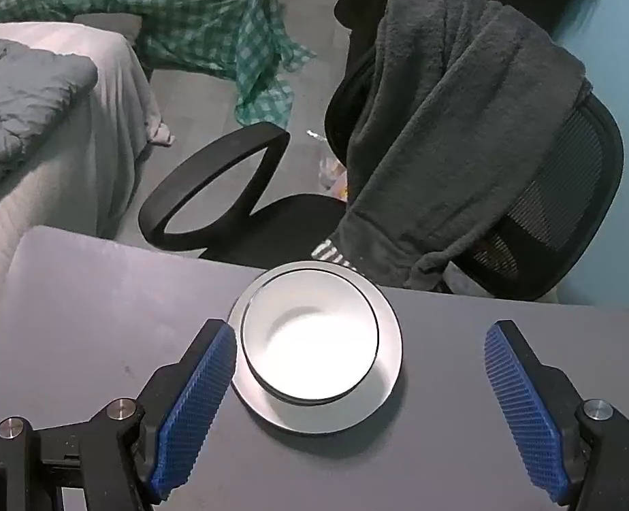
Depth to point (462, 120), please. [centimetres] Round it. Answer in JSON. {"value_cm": 50}
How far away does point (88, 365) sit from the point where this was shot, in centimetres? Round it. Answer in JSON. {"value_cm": 38}
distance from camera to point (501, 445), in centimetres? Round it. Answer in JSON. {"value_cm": 40}
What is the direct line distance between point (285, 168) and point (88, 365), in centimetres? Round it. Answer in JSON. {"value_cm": 100}
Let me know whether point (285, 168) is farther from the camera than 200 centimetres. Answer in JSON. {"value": false}
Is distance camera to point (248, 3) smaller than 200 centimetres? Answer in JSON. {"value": true}
